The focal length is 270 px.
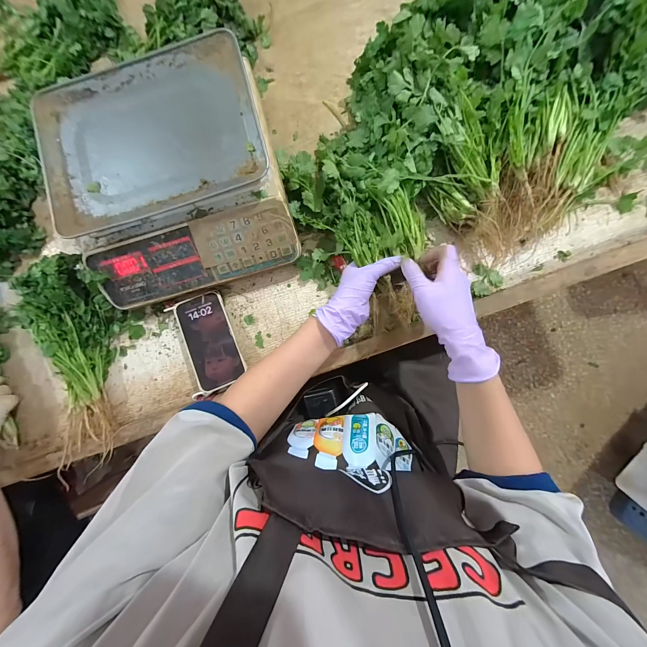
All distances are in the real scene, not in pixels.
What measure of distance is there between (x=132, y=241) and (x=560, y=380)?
4.464 feet

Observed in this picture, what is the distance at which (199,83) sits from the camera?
40.3 centimetres

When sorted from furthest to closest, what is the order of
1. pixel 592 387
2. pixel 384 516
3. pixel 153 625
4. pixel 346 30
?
pixel 592 387 → pixel 346 30 → pixel 384 516 → pixel 153 625

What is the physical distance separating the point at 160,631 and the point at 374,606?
0.121m

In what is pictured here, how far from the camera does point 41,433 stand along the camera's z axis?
51.0cm

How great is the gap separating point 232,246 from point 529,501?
490mm

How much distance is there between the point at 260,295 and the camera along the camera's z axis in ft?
1.613

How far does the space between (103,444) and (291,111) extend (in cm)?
68.3

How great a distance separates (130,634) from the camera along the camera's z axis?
0.467ft

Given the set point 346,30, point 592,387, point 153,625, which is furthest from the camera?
point 592,387

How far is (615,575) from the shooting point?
94.2 cm

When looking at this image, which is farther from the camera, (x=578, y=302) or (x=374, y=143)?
(x=578, y=302)

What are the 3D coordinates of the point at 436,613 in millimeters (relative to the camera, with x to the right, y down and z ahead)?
(67, 173, 162)

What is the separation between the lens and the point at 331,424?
1.266ft

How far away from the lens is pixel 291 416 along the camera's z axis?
1.527 ft

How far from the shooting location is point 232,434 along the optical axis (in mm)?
310

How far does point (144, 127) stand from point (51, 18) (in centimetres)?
39.5

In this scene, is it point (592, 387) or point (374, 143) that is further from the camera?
point (592, 387)

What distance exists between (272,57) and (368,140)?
0.910 ft

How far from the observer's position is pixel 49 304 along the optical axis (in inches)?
18.69

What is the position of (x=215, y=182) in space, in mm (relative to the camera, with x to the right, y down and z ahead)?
(-158, -206, 398)

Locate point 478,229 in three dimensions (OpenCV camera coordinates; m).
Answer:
(0.244, -0.148, 0.430)

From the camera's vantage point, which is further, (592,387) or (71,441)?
(592,387)
